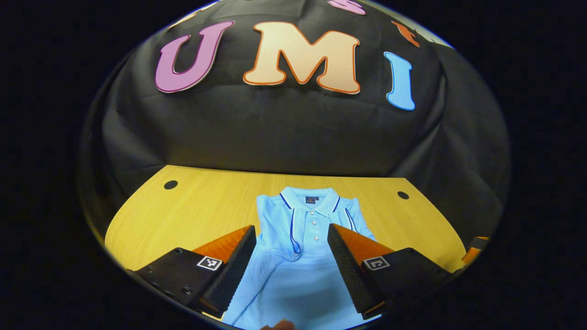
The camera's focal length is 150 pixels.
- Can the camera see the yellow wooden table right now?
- Yes.
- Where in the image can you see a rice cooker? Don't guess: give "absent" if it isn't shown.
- absent
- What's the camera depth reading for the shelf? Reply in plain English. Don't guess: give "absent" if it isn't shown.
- absent
